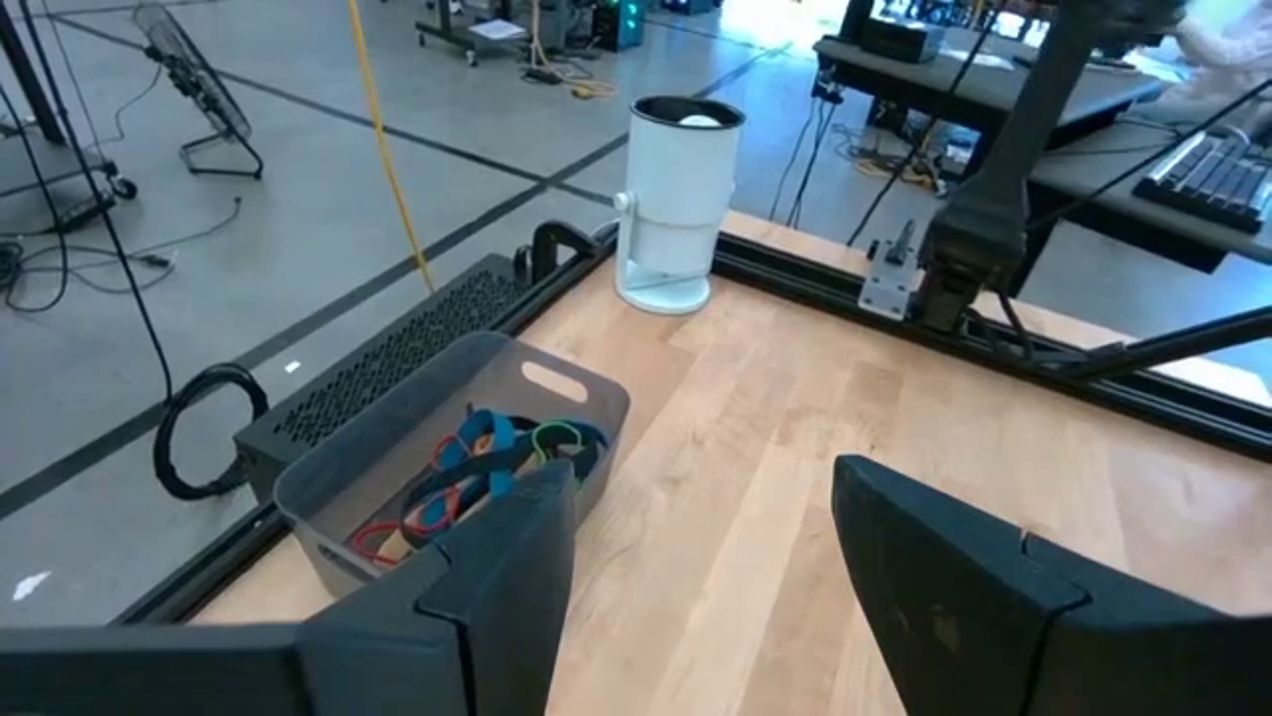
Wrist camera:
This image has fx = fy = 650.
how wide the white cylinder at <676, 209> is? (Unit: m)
0.106

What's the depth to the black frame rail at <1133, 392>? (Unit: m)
0.636

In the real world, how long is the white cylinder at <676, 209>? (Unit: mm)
212

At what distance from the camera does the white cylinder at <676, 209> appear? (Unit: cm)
60.2

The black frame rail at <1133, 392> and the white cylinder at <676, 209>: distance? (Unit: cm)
49.1

